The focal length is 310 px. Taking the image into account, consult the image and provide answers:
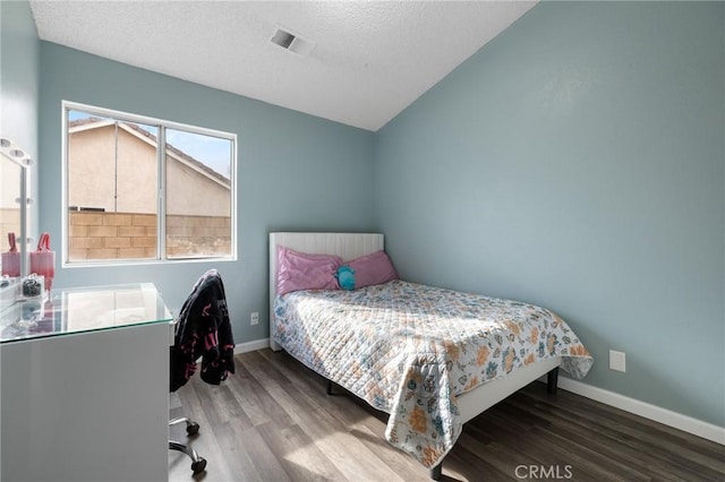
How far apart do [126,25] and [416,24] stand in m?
2.01

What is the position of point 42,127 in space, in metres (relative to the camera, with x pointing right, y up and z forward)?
(-2.15, 0.76, 2.11)

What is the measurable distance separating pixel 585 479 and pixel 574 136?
6.80ft

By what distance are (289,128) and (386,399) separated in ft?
8.74

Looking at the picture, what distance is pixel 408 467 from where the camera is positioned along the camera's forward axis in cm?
150

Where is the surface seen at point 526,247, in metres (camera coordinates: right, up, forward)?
(1.30, -0.05, 2.50)

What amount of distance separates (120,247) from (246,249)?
0.94 meters

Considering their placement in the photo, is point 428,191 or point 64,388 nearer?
point 64,388

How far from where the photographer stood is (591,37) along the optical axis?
2.16 metres

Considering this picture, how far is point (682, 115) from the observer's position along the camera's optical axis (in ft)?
5.99

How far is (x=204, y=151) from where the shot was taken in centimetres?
286

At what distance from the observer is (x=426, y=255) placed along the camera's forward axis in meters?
3.28

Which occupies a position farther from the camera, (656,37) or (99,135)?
(99,135)

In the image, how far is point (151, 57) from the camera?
234 cm

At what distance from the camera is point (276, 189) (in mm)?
3127

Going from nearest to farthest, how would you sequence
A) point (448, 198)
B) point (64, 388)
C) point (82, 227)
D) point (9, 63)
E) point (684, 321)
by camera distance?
point (64, 388) → point (9, 63) → point (684, 321) → point (82, 227) → point (448, 198)

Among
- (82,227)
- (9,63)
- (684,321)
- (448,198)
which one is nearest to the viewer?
(9,63)

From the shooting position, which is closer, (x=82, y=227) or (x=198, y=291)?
(x=198, y=291)

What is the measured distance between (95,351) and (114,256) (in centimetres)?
172

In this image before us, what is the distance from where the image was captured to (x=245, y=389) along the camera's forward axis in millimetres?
2238

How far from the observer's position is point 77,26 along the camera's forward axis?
2.03 m

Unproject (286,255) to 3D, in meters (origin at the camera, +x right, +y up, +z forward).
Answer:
(-0.72, -0.13, 2.94)

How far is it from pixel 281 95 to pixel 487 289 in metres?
2.60
